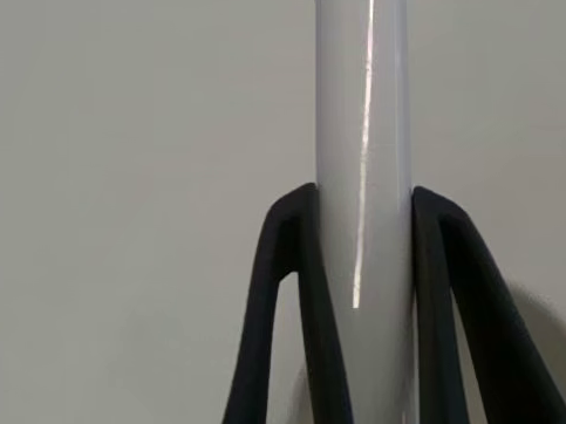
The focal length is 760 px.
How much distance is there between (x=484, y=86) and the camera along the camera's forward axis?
0.35 meters

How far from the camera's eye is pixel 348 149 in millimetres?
124

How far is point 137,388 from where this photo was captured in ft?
1.02

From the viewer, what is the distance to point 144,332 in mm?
317

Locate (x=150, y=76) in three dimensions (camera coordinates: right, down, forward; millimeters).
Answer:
(-60, -61, 349)

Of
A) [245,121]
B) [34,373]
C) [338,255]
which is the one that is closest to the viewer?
[338,255]

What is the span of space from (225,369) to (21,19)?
18.7 cm

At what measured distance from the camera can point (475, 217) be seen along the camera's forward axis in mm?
329

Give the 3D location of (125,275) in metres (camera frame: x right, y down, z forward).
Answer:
(-0.066, 0.027, 0.323)

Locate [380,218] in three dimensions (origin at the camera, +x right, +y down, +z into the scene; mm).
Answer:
(16, 1, 121)

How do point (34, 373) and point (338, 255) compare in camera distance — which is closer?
point (338, 255)

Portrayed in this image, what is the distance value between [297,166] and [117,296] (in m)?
0.10

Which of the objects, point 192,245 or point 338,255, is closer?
point 338,255

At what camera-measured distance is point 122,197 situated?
0.33 m

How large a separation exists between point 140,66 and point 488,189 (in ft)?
0.55

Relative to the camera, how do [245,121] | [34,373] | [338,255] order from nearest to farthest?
[338,255] → [34,373] → [245,121]

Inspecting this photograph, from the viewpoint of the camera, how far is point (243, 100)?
0.35 meters

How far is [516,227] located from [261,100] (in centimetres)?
12.7

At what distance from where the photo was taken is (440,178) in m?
0.34

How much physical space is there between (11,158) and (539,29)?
249mm

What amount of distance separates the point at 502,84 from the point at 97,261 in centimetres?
19.8

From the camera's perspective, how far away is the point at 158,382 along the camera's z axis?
31.1 cm

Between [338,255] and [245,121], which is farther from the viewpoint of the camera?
[245,121]
